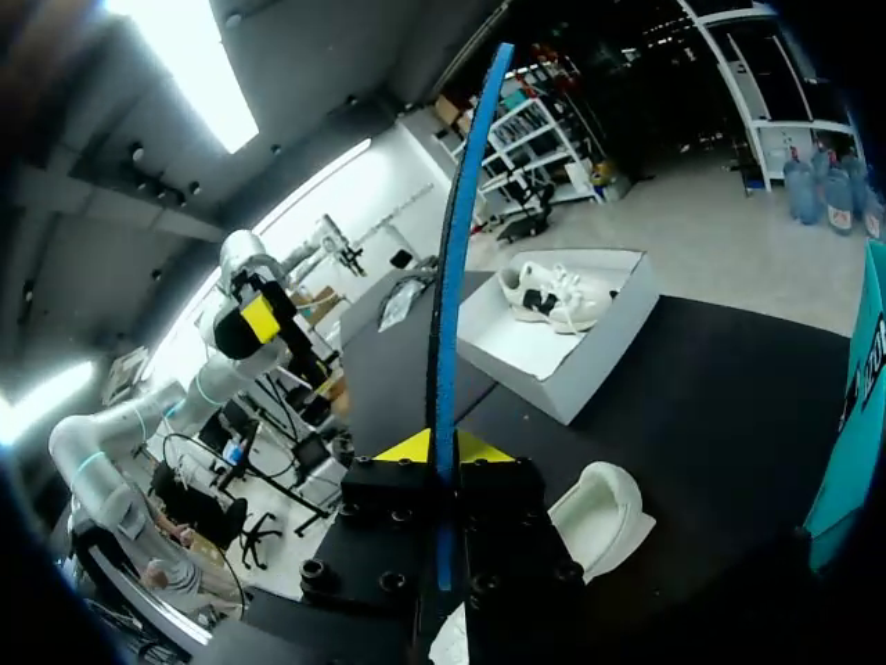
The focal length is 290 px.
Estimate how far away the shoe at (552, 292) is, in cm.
56.0
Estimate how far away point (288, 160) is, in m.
3.673
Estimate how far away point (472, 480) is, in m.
0.077
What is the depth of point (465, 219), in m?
0.082
